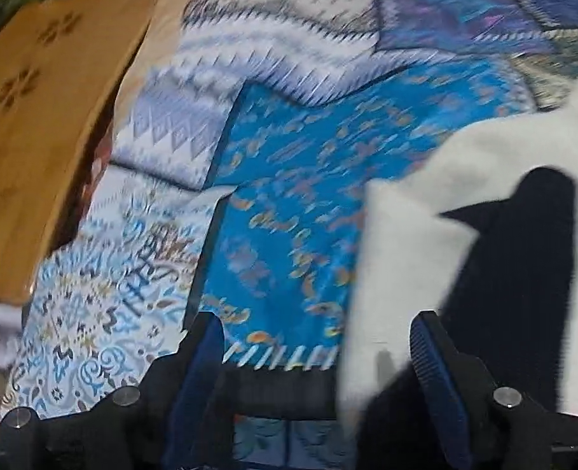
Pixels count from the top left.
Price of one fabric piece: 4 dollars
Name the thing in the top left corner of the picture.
A brown wooden surface
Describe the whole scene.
Several fabrics lie in overlapping layers, including a blue one with a small flower-like pattern, white patterned cloth, and plain white and black pieces. A brown wooden surface shows at the upper left, and dark gripper fingers reach in from the bottom edge.
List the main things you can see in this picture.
Patterned fabrics, plain white cloth, black cloth, wooden surface, dark gripper fingers
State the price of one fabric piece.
One fabric piece costs 4 dollars.
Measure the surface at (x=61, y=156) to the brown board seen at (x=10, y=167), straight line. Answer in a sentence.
It comes to 2.8 inches.
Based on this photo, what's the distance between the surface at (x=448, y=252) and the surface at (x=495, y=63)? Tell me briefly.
approx 8.0 inches
